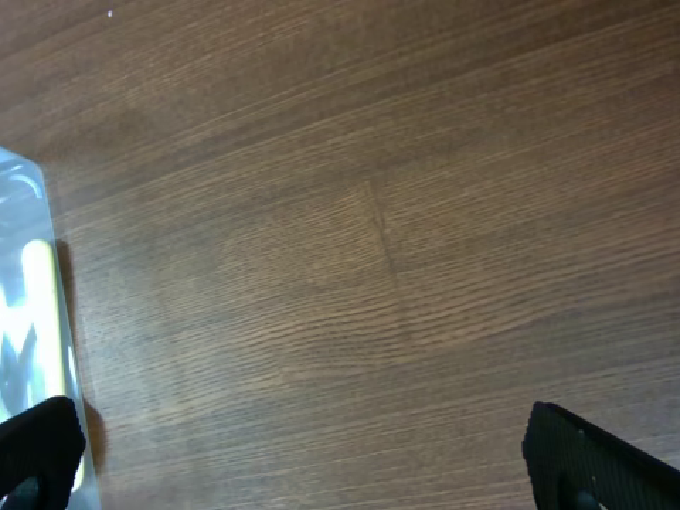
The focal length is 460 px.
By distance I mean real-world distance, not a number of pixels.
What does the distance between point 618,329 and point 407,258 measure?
0.358ft

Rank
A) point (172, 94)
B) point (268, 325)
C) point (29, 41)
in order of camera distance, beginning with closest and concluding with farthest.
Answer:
point (268, 325)
point (172, 94)
point (29, 41)

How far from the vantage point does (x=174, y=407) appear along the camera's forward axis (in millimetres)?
267

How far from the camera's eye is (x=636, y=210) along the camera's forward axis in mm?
245

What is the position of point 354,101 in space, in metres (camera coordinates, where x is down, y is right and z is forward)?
(-0.091, 0.008, 0.274)

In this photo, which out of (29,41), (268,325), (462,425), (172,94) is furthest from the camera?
(29,41)

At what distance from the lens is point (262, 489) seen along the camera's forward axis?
0.254 m

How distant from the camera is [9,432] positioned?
7.0 cm

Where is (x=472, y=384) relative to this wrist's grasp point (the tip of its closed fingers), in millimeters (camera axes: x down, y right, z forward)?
(33, 77, 152)

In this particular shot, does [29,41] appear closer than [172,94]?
No

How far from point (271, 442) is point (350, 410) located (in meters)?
0.049

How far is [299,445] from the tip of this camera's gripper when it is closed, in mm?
176

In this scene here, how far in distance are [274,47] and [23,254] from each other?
0.692 feet

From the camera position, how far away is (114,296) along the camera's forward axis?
0.281 meters

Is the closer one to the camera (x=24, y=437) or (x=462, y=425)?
(x=24, y=437)

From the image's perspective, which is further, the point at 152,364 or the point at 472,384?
the point at 152,364

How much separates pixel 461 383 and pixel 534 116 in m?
0.149

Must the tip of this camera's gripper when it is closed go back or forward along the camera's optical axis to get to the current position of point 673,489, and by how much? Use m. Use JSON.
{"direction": "back", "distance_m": 0.030}

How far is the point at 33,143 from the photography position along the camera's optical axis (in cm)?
30.3

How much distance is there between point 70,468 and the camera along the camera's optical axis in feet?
0.285

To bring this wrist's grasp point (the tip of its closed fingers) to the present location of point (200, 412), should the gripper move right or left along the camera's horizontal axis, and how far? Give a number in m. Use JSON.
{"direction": "left", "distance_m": 0.074}

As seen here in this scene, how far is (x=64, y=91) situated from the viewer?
0.999ft

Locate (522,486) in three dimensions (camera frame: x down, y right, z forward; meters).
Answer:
(0.116, 0.090, 0.237)

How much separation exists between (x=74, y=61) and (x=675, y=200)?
376mm

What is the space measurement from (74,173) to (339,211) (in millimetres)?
184

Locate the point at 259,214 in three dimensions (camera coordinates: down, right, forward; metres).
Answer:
(-0.024, -0.049, 0.274)

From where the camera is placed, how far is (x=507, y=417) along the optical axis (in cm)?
24.2
